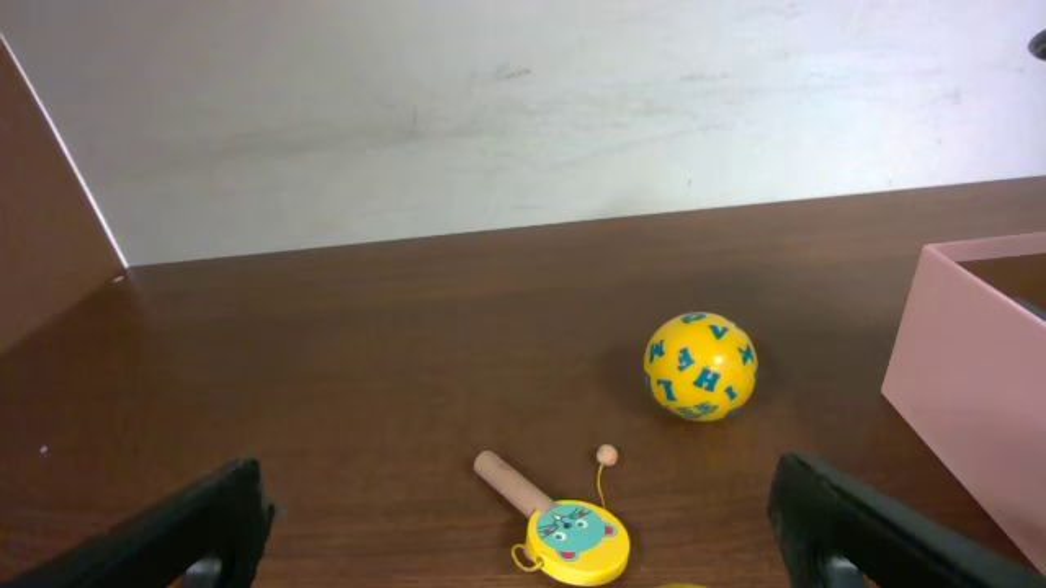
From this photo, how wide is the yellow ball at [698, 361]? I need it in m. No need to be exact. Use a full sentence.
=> The estimated width of the yellow ball at [698, 361] is 0.06 m.
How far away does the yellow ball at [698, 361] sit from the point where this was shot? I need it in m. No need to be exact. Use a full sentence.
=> From the viewpoint of this photo, the yellow ball at [698, 361] is 0.30 m away.
